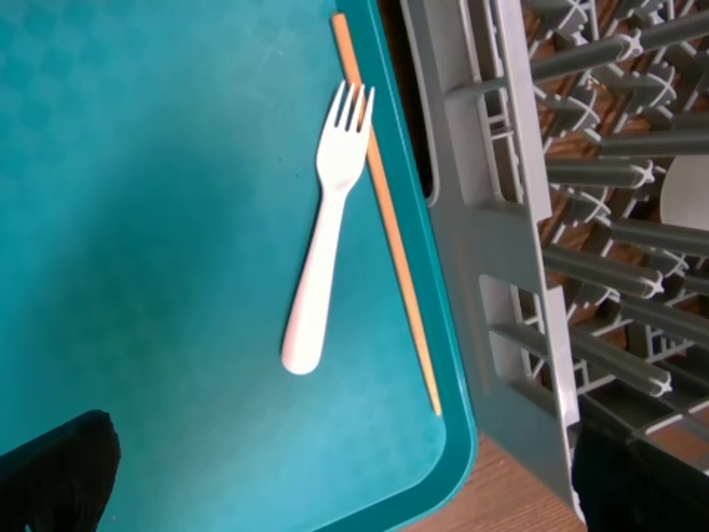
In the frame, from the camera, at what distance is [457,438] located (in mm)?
311

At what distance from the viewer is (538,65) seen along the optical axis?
0.783 feet

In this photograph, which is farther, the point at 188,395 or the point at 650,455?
the point at 188,395

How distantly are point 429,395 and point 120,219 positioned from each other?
0.207 meters

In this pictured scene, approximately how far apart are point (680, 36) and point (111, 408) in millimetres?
341

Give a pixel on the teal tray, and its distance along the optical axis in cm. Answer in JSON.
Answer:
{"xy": [96, 222], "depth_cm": 23.6}

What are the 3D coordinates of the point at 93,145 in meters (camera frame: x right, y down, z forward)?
(-0.126, -0.058, 0.229)

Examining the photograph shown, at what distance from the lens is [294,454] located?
29.1cm

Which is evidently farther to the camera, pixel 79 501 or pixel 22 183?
pixel 22 183

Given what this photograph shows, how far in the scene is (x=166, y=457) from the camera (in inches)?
10.64

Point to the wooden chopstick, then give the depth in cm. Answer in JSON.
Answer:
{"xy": [389, 222], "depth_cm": 27.2}

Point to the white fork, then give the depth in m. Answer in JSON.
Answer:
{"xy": [324, 222], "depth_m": 0.258}

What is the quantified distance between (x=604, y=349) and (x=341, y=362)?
0.494 ft

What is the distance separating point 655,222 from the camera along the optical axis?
0.293m

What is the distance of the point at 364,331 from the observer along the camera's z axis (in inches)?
11.23

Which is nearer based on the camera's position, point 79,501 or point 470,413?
point 79,501

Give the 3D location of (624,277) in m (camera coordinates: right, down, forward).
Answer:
(0.131, 0.005, 0.234)

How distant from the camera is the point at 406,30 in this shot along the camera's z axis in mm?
221

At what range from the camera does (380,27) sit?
23.7cm

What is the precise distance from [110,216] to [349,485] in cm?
21.5
